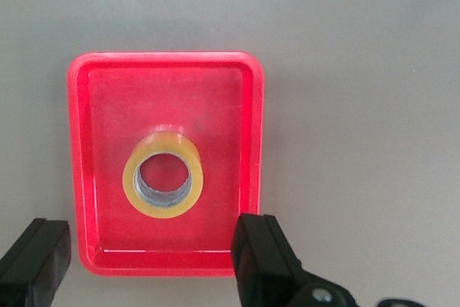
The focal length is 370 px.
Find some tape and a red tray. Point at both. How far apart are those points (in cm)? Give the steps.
Tape: at (154, 203), depth ≈ 52.4 cm
Red tray: at (127, 97), depth ≈ 53.6 cm
Difference in the image plane ≈ 15.4 cm
Depth difference = 53.6 − 52.4 = 1.2 cm
Straight-line distance = √(difference in the image plane² + depth difference²) = √(15.4² + 1.2²) = 15.4 cm
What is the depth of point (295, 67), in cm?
52.3
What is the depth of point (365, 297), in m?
0.590
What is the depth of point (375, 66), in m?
0.520
